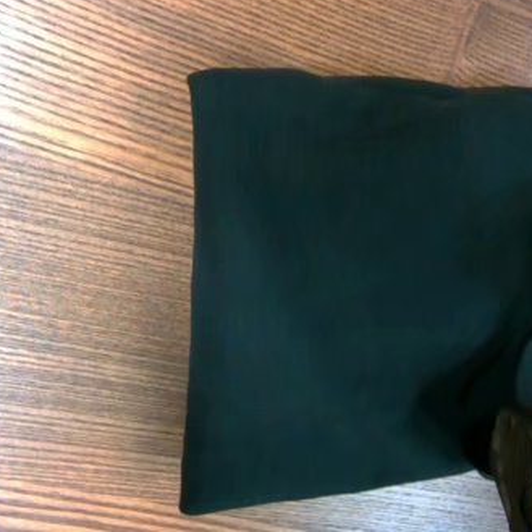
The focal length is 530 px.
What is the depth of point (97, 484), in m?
0.201
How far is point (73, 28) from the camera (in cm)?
16.7
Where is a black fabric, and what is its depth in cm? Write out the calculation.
Pixel: (476, 251)
Edges: (469, 89), (469, 468)
Span in pixels = 468 - 89 = 379 px
Physical span ~ 16.3 cm
Distance = focal length * physical span / span in pixels = 530 * 16.3 / 379 = 22.8 cm
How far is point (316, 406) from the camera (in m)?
0.211
